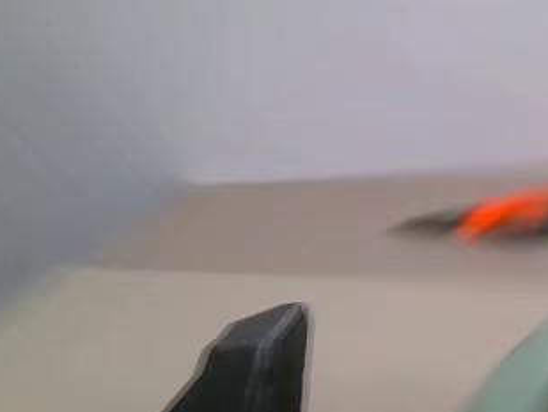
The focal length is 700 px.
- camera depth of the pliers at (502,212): 55.2 cm.
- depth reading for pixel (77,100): 94.2 cm.
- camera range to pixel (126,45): 86.6 cm.
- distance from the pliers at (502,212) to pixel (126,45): 50.7 cm.
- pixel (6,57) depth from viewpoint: 96.6 cm.
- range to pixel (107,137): 94.7 cm.
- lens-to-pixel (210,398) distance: 7.2 cm.
